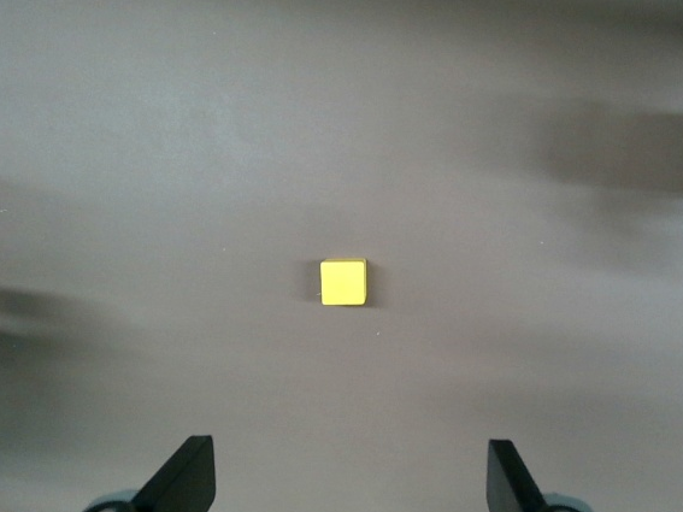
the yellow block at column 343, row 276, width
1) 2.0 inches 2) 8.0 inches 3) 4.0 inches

1)

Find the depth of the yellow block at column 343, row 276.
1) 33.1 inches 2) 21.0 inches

2)

